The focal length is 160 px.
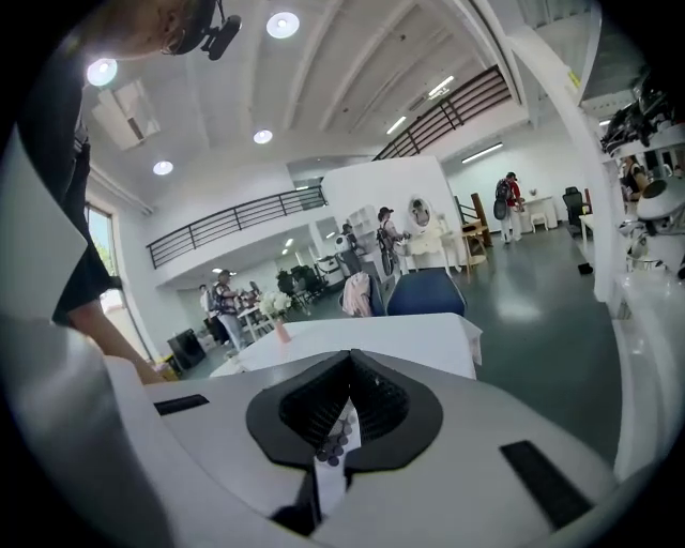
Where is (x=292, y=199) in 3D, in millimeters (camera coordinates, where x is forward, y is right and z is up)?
(4874, -1828, 2398)

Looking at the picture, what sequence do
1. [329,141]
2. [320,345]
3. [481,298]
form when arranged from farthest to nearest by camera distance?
[329,141] > [481,298] > [320,345]

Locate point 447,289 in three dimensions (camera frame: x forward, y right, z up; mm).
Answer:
(747, 510, -88)

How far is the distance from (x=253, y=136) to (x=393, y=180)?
545.1cm

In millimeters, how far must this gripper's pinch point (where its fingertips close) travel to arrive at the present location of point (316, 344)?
679

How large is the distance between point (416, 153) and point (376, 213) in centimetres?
214.4

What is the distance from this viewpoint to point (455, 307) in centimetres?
69.0

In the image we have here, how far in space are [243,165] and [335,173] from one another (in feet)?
10.447

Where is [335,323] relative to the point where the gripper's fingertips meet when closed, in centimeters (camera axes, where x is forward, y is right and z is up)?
(73.4, -6.2, -22.4)

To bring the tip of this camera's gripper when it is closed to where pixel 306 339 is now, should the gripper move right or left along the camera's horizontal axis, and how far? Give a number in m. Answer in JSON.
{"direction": "left", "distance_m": 0.208}

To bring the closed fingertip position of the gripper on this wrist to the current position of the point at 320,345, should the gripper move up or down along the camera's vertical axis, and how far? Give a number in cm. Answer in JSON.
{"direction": "down", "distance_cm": 27.8}

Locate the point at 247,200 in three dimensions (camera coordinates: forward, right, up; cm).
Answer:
(427.5, -311.6, 222.6)

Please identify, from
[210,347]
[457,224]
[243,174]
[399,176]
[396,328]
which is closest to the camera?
[396,328]

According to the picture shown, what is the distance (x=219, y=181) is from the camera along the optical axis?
391.4 cm

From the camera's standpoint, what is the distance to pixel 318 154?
208.50 inches

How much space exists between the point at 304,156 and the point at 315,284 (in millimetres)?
4705

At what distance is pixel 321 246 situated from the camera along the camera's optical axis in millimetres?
5191

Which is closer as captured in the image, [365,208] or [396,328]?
[396,328]

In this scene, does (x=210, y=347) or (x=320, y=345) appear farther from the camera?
(x=210, y=347)

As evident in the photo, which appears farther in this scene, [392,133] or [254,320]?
[392,133]

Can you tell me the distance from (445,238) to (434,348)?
2.395 m

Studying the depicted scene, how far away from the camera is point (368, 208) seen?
3.656 metres

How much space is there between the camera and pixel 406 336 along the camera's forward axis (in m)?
0.533

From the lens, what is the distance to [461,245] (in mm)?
2285

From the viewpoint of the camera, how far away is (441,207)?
2.349 meters

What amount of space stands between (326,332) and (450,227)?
2.609 meters

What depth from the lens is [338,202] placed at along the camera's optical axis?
470.1 cm
